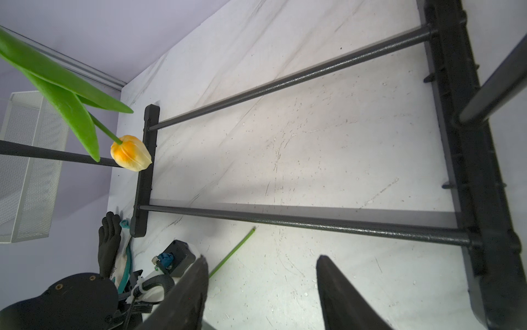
Prompt: camera view, up or down, to get the fingers pointed at the tulip stem seen at [118, 141]
Response: Up

Prompt: Can you confirm the tulip stem seen at [118, 141] lies to the right of the end effector?
Response: No

Prompt: What distance along the pointing axis separates the jaws from the tulip stem seen at [118, 141]? Round it.
Response: 13 cm

